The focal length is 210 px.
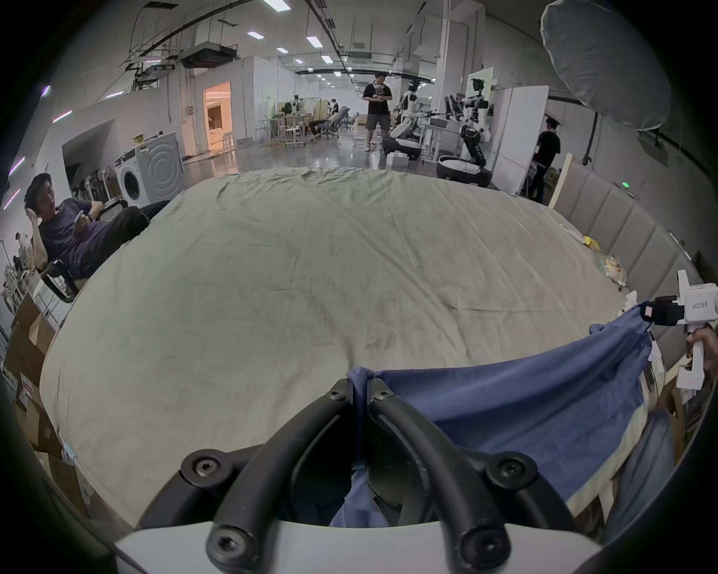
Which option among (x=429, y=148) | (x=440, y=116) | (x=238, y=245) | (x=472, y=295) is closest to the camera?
(x=472, y=295)

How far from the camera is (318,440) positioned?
0.201ft

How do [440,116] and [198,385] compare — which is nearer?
[198,385]

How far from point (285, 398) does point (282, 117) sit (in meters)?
6.580

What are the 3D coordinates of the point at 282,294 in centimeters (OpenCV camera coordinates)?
(-11.1, 0.9, 29.8)

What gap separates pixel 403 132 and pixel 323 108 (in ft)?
11.306

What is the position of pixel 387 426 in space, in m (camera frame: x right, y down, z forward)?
(0.011, 0.054, 0.071)

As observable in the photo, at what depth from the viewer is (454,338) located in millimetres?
260

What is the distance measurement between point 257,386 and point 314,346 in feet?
0.268

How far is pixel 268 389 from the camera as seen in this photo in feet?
0.655

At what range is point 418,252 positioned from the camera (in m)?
0.395

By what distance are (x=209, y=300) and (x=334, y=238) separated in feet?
0.832

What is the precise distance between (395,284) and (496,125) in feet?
13.232

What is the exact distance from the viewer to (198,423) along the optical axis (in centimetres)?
15.6

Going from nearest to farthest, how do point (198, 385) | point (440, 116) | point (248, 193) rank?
1. point (198, 385)
2. point (248, 193)
3. point (440, 116)

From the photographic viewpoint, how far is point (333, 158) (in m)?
3.262

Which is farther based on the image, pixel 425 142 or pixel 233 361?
pixel 425 142

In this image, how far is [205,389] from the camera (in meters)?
0.185

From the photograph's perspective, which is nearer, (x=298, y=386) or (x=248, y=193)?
(x=298, y=386)

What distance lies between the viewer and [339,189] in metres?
0.617

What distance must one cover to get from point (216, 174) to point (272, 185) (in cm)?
352.8

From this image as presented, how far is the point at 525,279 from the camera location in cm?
37.0

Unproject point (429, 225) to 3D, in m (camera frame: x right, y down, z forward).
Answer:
(0.169, -0.152, 0.484)
